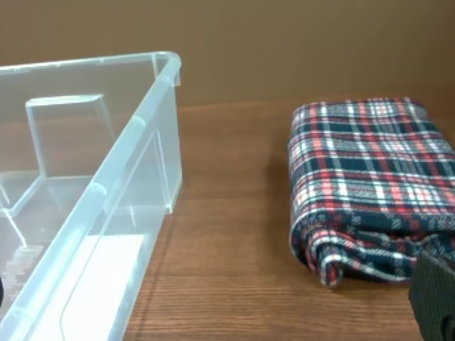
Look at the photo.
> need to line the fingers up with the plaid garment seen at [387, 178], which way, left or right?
right
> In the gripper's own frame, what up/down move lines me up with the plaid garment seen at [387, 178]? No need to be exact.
down: 12 cm
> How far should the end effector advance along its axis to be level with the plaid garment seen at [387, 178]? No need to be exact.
22 cm
